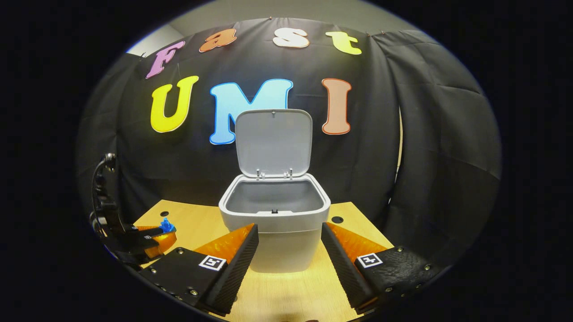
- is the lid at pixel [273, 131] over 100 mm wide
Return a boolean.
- true
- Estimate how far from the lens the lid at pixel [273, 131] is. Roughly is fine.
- 336 mm
